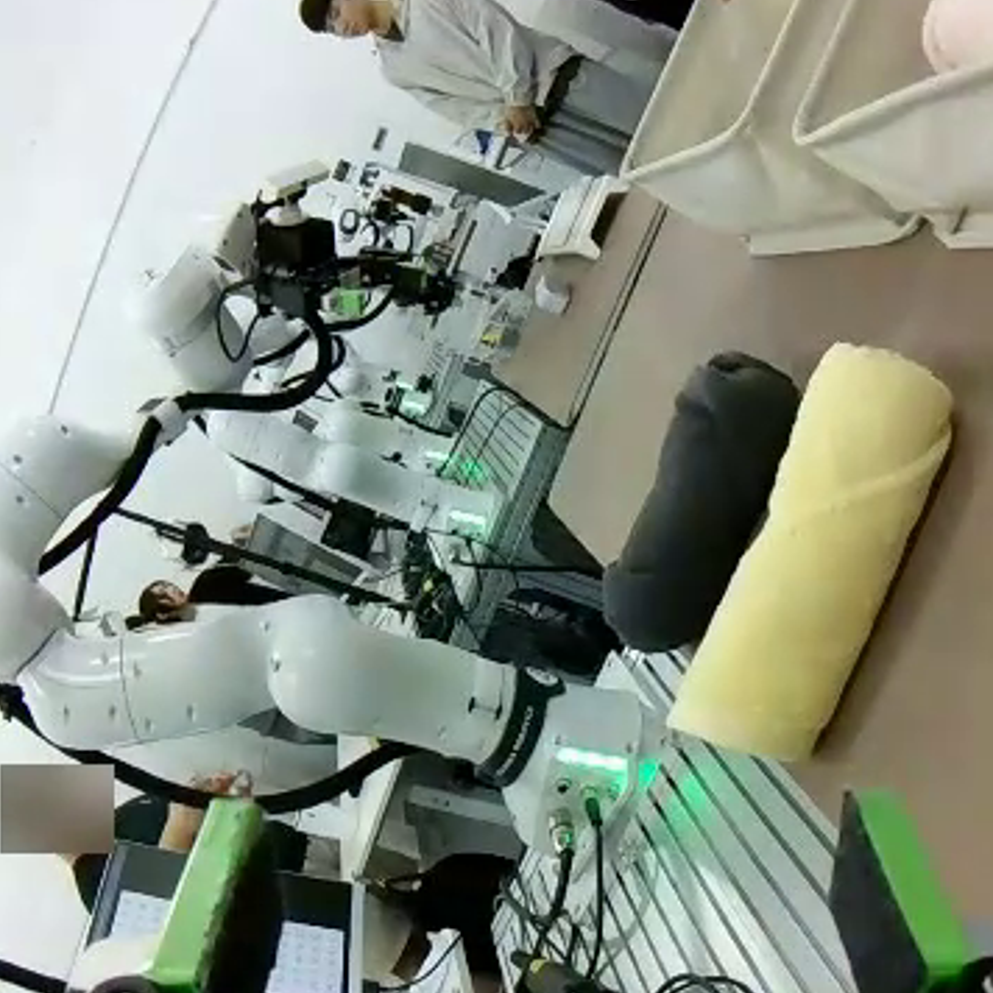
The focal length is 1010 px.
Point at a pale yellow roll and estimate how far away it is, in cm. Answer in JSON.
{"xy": [790, 626], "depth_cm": 49.3}
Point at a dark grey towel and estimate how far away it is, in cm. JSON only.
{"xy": [729, 430], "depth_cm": 63.8}
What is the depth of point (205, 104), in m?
4.103
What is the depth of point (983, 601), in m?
0.443
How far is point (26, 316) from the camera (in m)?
4.029
